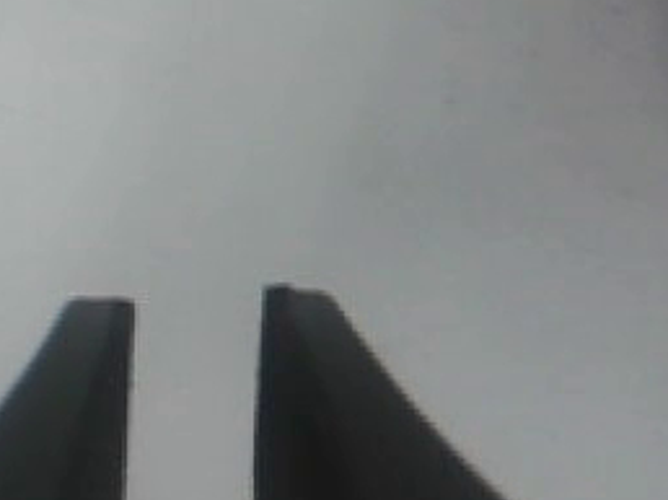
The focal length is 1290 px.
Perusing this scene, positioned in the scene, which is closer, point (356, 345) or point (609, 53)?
point (356, 345)

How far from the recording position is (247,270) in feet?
0.81

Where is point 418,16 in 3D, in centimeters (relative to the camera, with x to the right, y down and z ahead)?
(1.6, -4.2, 23.7)

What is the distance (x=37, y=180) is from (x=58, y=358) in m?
0.14

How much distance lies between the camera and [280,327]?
4.41 inches

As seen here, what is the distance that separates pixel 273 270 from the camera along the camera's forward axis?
247 millimetres

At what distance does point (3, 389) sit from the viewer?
0.820 feet

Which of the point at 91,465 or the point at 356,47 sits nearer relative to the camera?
the point at 91,465

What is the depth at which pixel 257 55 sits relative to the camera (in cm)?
23.6

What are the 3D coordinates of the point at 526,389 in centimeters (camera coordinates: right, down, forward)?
(3.6, 2.5, 25.5)

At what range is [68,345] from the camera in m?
0.10

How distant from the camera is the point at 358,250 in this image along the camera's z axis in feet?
0.81

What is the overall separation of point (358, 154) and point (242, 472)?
65 millimetres

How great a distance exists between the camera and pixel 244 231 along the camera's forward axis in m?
0.24

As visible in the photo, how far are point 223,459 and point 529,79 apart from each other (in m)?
0.09

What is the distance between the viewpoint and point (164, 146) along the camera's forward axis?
0.24 metres

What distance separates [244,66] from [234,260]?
0.04m

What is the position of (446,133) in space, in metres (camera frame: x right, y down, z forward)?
(0.021, -0.022, 0.242)

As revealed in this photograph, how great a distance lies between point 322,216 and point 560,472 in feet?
0.22

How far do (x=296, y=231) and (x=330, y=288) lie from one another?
0.01 meters

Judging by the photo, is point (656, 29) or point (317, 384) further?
point (656, 29)
